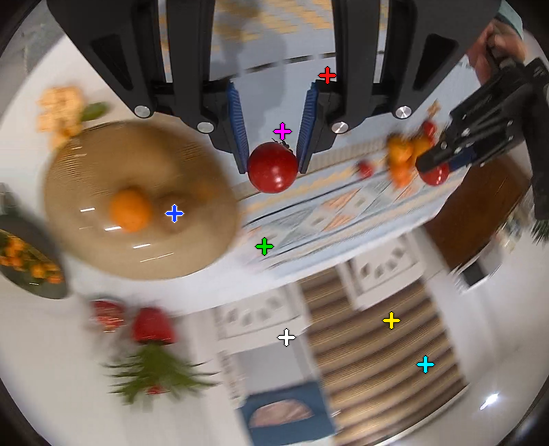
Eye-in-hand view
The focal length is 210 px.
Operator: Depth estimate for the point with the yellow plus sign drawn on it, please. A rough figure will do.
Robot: 153 cm
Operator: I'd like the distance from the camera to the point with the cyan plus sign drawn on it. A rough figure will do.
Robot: 120 cm
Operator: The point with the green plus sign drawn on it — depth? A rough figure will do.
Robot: 42 cm
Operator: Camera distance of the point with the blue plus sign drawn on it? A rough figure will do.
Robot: 25 cm
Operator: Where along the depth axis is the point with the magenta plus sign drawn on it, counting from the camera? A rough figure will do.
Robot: 24 cm
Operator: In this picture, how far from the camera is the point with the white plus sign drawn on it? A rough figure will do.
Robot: 68 cm
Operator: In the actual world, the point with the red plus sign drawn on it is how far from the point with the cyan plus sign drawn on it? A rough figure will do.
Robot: 221 cm
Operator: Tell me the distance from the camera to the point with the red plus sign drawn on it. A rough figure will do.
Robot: 19 cm
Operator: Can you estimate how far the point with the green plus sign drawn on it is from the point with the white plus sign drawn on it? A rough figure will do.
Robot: 46 cm
